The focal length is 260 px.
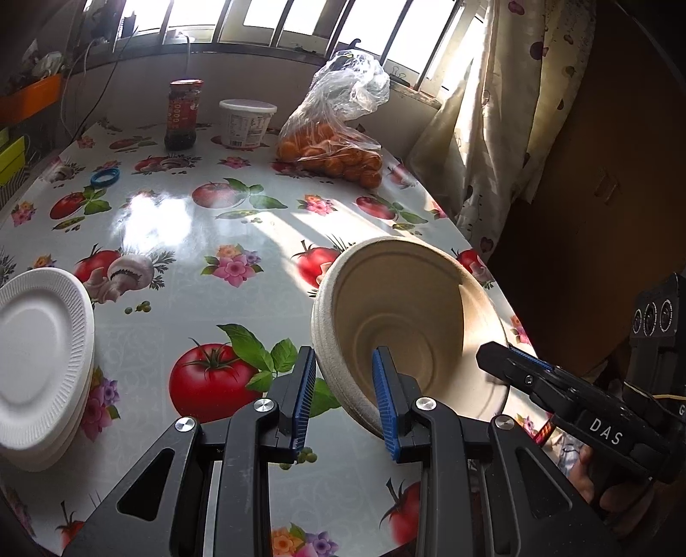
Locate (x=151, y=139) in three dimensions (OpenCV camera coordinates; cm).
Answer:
(-40.4, -31.6, 38.5)

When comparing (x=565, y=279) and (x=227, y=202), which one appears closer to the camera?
(x=227, y=202)

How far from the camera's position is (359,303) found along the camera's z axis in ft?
0.542

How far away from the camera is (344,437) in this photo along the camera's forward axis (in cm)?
16.6

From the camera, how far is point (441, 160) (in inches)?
26.76

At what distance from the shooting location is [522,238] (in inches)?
32.77

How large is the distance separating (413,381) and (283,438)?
2.07 inches

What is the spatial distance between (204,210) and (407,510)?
0.363m

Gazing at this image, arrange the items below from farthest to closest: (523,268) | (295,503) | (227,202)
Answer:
1. (523,268)
2. (227,202)
3. (295,503)

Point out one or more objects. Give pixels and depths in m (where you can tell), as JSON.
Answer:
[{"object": "white lidded tub", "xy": [247, 123], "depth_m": 0.397}, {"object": "fruit-print tablecloth", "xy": [240, 308], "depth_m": 0.212}, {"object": "blue ring", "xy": [105, 177]}, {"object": "dark jar", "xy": [183, 115], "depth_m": 0.330}, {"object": "bench", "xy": [206, 261], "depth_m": 0.232}]

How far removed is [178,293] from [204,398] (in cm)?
9.7

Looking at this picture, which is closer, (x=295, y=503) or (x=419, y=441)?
(x=419, y=441)

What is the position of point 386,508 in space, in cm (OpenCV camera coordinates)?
(3.1, 15.3, 13.3)

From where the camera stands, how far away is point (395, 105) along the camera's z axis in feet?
1.979

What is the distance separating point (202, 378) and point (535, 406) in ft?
1.168

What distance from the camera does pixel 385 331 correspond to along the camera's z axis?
0.176 m

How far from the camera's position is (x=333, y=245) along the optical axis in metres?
0.311

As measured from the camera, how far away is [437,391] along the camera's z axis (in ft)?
0.531
